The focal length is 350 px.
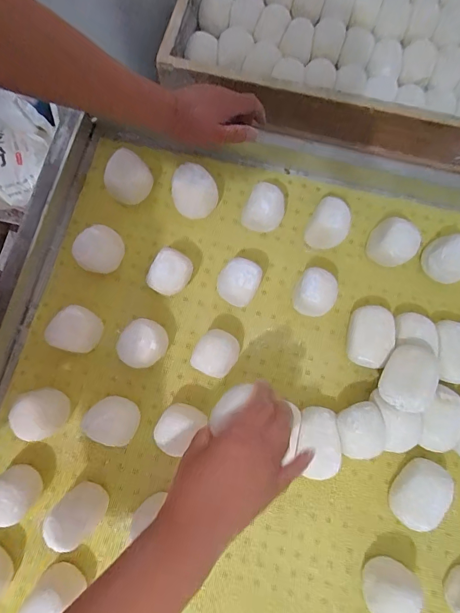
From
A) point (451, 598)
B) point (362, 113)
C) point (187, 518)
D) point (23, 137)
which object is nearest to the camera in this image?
point (187, 518)

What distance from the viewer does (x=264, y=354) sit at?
467mm

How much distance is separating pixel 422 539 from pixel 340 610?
126 mm

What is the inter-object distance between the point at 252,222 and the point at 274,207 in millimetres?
42

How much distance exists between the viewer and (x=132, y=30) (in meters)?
0.882

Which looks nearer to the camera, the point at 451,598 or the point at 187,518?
the point at 187,518

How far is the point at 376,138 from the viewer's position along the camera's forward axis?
57.3cm

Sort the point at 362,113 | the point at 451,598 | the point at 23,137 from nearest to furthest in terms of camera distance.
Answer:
the point at 451,598
the point at 362,113
the point at 23,137

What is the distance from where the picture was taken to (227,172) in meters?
0.507

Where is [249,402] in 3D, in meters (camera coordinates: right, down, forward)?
(0.019, 0.090, 0.335)

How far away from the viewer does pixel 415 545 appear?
0.420 meters

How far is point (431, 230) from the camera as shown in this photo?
0.495 metres

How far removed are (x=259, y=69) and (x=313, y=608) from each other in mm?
805

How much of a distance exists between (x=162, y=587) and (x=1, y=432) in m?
0.305

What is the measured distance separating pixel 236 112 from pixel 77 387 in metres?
0.408

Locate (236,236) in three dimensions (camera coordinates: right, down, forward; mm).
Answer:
(9, -98, 496)

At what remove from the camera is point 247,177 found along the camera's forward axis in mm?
509

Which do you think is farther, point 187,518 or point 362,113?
point 362,113

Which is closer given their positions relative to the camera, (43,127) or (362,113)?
(362,113)

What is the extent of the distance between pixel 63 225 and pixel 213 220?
215mm

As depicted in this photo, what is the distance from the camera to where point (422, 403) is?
0.380 metres

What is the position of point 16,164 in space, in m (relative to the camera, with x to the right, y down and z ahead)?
(-0.715, -0.478, 1.193)

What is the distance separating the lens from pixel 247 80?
1.756 ft
